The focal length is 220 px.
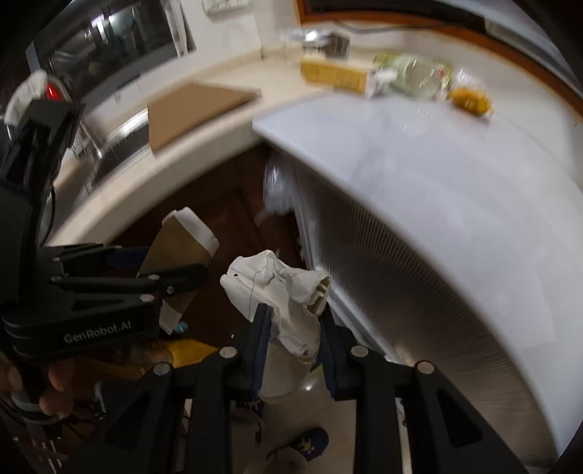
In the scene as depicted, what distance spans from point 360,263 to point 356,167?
0.532 feet

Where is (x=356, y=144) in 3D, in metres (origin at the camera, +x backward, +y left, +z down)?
(-0.173, -0.056, -0.093)

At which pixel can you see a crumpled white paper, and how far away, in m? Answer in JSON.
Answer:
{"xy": [288, 292], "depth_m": 0.120}

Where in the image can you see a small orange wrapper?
(470, 99)

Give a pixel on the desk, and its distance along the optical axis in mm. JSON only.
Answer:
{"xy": [388, 146], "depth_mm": 167}

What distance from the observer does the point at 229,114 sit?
9.77 inches

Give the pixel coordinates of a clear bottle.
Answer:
(415,75)

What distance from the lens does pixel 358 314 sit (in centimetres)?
39.6

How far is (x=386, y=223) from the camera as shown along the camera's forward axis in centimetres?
12.9

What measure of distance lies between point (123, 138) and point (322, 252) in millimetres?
603

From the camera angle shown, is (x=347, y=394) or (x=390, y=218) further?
(x=390, y=218)

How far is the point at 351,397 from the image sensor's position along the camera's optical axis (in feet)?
0.211

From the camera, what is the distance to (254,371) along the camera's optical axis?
2.76 inches

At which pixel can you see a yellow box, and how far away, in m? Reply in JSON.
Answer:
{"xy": [333, 75], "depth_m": 0.233}

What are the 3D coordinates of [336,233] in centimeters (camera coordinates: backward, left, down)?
(-30.2, -6.1, -2.3)

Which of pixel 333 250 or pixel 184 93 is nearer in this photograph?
pixel 333 250

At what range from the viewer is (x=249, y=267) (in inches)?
5.33

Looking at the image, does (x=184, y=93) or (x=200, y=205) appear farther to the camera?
(x=184, y=93)

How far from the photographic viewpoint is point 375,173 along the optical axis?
0.150 meters

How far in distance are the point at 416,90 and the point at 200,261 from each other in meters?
0.335

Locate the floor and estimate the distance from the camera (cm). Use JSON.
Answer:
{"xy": [328, 412], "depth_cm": 65.3}

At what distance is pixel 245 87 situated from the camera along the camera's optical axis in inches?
12.83

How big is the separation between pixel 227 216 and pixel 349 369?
31.5 centimetres
